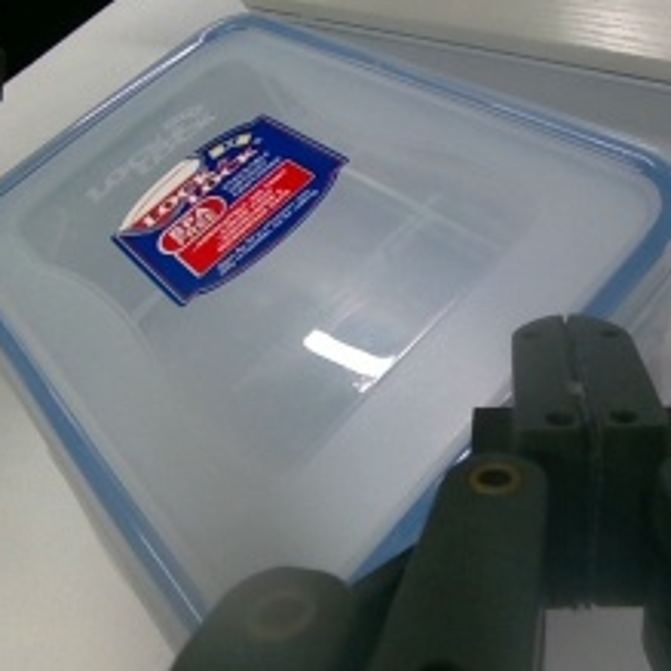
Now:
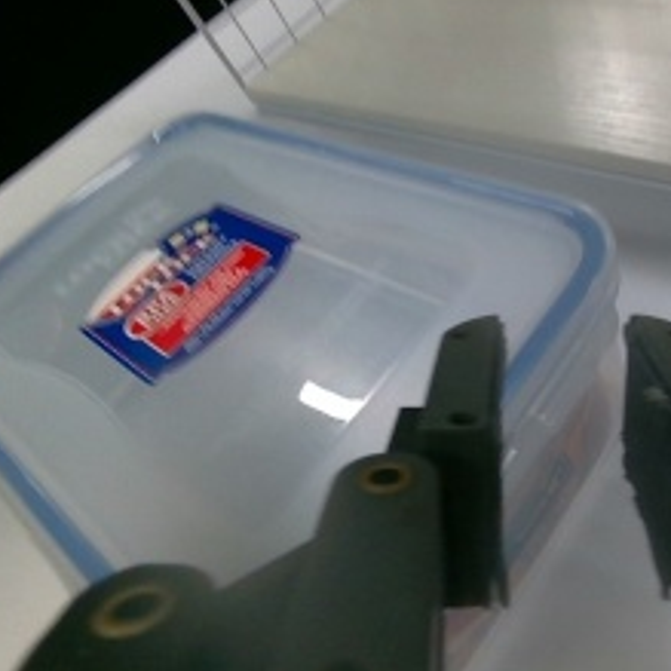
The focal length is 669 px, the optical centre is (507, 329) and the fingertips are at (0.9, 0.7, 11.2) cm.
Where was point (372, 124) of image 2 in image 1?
[368, 27]
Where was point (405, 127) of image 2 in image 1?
[402, 29]
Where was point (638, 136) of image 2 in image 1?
[631, 34]
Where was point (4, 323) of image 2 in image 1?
[35, 222]
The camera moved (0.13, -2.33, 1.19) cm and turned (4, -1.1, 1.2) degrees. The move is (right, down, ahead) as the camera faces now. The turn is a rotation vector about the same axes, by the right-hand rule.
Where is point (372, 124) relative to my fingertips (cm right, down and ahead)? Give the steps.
Same point in image 1: (368, 27)
Lens distortion: small
Without the rotation = (368, 27) rotated by (-4, 1.1, -1.2) degrees = (379, 85)
Disparity in y = 85 − 124 = -39 px
Pixels from centre = 85 − 329 = -244 px
Depth = (focal length × move down − pixels from centre × move ahead) / disparity = (669 × (-2.33) − (-244) × 1.19) / (-39) = (-1558.77 − (-290.36)) / (-39) = -1268.41 / (-39) = 32.5 cm
Right of the camera = (x − centre x) × depth / focal length = (372 − 507) × 32.5 / 669 = -6.6 cm
Down from the camera = (y − centre y) × depth / focal length = (124 − 329) × 32.5 / 669 = -10.0 cm
Offset = (right, down, depth) − fingertips = (-6.6, -10.0, 32.5) − (0.9, 0.7, 11.2) = (-7.5, -10.7, 21.3) cm
Would closing now pinch that exact spot? no
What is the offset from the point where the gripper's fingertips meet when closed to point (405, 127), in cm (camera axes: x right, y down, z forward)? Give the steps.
Same point in image 1: (402, 29)
Lens distortion: small
Without the rotation = (402, 29) rotated by (-4, 1.1, -1.2) degrees = (412, 86)
Disparity in y = 86 − 127 = -41 px
Pixels from centre = 86 − 329 = -243 px
Depth = (focal length × move down − pixels from centre × move ahead) / disparity = (669 × (-2.33) − (-243) × 1.19) / (-41) = (-1558.77 − (-289.17)) / (-41) = -1269.6 / (-41) = 31.0 cm
Right of the camera = (x − centre x) × depth / focal length = (405 − 507) × 31.0 / 669 = -4.7 cm
Down from the camera = (y − centre y) × depth / focal length = (127 − 329) × 31.0 / 669 = -9.4 cm
Offset = (right, down, depth) − fingertips = (-4.7, -9.4, 31.0) − (0.9, 0.7, 11.2) = (-5.6, -10.1, 19.8) cm
Would closing now pinch that exact spot? no
